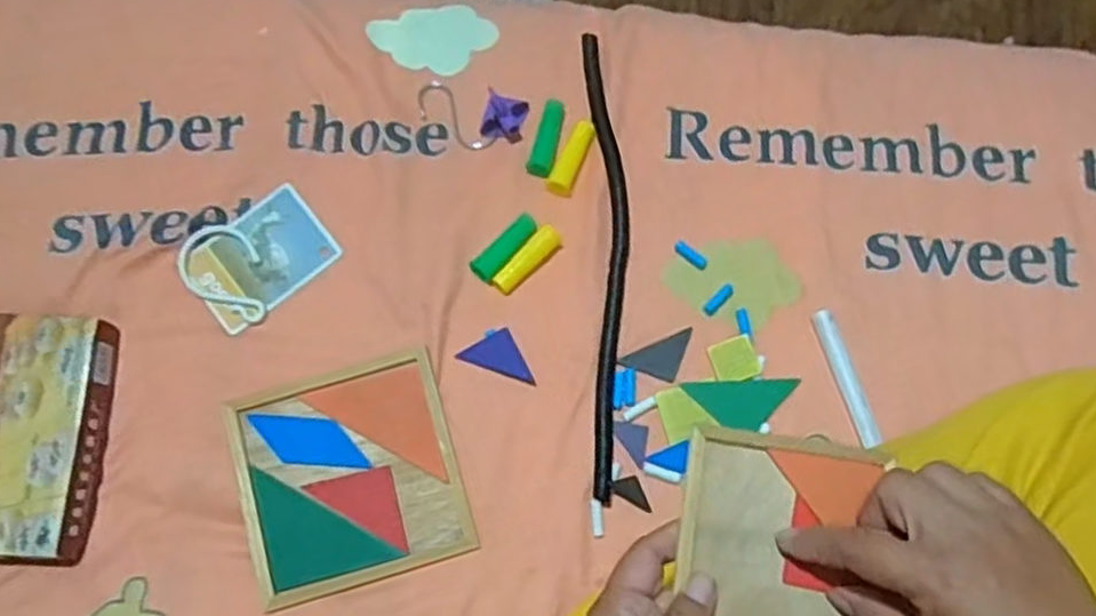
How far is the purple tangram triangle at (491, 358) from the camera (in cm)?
57.5
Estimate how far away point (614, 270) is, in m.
0.585
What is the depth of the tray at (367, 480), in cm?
55.9
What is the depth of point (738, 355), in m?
0.581
